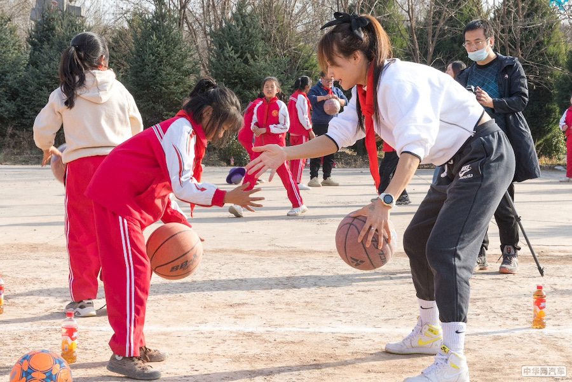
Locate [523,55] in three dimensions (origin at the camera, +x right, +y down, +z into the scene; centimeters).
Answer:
(795, -455, 2311)

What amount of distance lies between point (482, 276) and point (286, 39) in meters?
21.6

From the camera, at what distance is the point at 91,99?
5465mm

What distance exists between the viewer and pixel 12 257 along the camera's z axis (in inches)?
302

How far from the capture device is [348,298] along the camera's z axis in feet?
19.5

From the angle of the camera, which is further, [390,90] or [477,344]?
[477,344]

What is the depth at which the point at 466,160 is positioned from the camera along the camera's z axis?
153 inches

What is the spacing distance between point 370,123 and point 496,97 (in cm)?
325

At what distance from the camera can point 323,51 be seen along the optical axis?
383 centimetres

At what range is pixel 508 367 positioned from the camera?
4211mm

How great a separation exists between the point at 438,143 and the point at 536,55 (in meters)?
20.9

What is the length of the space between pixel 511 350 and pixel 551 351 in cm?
25

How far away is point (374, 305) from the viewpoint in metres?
5.74

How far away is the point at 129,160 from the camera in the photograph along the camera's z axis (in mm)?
4188

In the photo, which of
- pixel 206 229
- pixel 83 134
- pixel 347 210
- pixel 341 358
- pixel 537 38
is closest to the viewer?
pixel 341 358

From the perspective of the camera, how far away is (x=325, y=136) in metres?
4.41

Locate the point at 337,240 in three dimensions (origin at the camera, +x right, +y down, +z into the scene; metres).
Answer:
(0.32, 0.30, 4.20)

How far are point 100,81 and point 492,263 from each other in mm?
4486

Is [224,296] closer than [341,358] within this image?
No

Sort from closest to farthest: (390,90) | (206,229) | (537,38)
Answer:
1. (390,90)
2. (206,229)
3. (537,38)

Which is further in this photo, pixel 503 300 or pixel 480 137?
pixel 503 300

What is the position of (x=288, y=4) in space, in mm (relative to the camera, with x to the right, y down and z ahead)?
(118, -7716, 28531)

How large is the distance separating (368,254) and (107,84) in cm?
270
